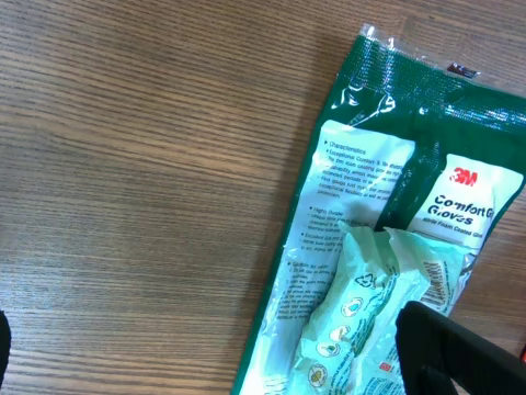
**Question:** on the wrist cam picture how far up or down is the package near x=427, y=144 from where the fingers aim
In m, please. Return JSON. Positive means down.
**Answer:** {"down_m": -0.016}

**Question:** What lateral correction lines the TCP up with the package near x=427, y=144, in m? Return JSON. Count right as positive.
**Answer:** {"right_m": 0.114}

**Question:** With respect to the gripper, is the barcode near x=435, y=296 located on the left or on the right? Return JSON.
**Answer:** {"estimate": "right"}

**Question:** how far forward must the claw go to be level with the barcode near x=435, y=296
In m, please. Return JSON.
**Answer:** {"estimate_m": 0.072}

